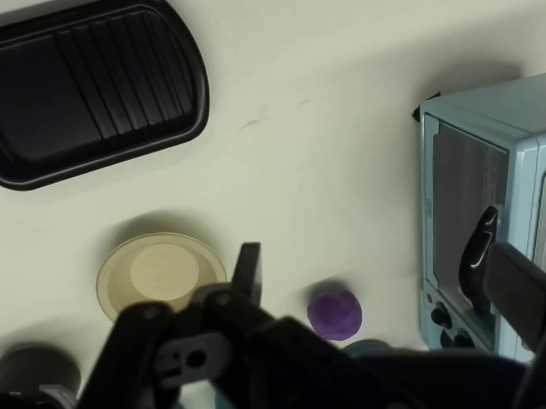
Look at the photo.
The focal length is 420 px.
From where the picture was taken, the glossy black door handle @ x=473, y=266 is about 425 millimeters away.
Point x=66, y=157 and point x=320, y=205 differ in depth, and the closer of them is point x=66, y=157.
From the viewpoint of this photo, point x=187, y=291 is 580 millimeters away.
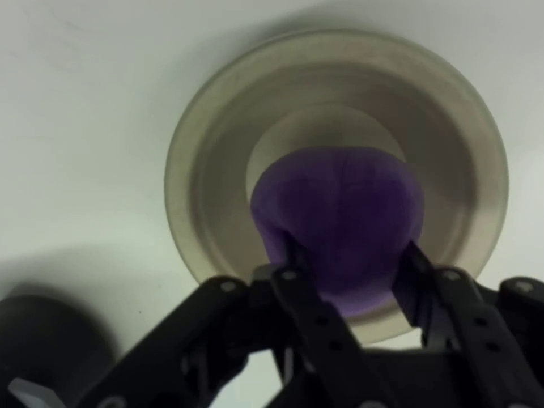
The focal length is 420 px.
From where the picture was taken, point x=141, y=29 is about 215 millimeters away.
Point x=70, y=331 and point x=386, y=136 differ in depth, and the closer of them is point x=386, y=136.
From the viewpoint of this photo, point x=188, y=351 is 94 millimeters away.
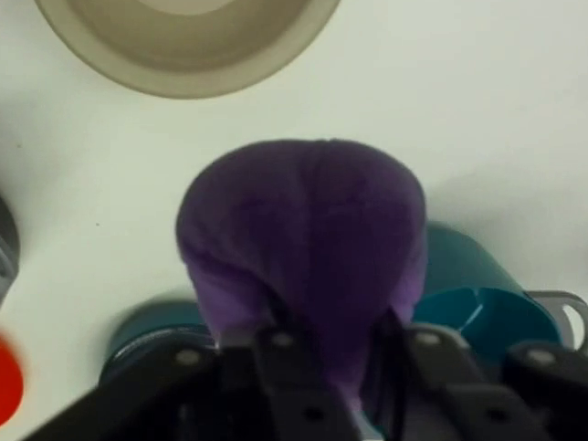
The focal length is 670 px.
From where the picture was taken, point x=53, y=129 is about 367 millimeters away.
Point x=182, y=17 and point x=137, y=231 differ in depth, and the closer of them is point x=182, y=17.
From the viewpoint of this photo, point x=95, y=86 is 361 millimeters away.
